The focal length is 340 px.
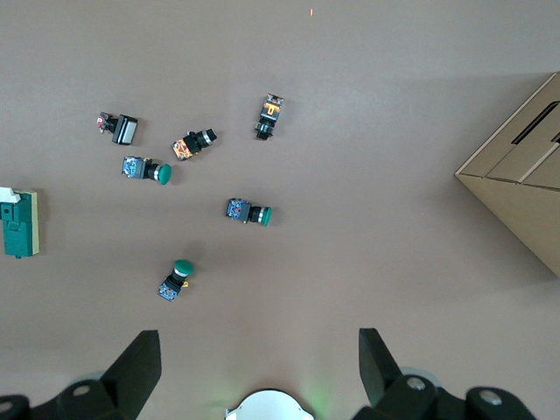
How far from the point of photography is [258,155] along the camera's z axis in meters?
0.623

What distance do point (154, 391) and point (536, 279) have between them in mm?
823

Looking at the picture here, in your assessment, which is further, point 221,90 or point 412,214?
point 412,214

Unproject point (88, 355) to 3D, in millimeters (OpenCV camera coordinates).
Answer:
(-406, 303, 704)

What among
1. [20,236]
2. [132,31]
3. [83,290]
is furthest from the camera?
[83,290]

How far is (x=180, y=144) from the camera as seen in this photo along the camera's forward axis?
59.3cm

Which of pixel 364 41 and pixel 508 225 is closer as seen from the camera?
pixel 364 41

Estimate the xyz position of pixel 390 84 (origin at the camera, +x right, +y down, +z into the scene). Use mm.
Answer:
(193, -225, 598)

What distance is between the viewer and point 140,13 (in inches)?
22.69

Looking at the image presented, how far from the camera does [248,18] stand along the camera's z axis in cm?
57.8

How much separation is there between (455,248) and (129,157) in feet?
2.082

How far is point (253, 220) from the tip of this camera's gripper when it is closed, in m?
0.462

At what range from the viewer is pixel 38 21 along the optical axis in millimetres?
579

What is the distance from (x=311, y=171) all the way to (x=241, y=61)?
22.9cm

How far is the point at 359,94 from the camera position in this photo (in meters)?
0.602

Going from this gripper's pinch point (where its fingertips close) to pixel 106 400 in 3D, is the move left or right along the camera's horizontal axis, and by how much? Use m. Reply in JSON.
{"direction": "left", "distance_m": 0.041}

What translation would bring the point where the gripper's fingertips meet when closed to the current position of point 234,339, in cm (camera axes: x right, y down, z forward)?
(-8.8, 20.5, 53.2)

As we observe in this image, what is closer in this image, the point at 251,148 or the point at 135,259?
the point at 251,148

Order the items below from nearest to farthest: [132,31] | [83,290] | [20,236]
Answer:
[132,31], [20,236], [83,290]

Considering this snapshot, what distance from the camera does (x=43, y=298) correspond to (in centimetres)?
67.9

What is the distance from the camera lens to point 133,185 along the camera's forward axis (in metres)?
0.634

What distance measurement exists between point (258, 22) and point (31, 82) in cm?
41.9

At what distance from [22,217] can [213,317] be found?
39.7 centimetres

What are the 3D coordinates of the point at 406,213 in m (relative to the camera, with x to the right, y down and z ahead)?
(0.237, 0.005, 0.644)

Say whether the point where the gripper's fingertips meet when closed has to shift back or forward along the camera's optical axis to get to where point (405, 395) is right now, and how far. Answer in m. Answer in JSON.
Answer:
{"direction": "back", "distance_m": 0.065}

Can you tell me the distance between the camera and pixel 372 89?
0.600 m

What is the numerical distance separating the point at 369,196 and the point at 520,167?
239mm
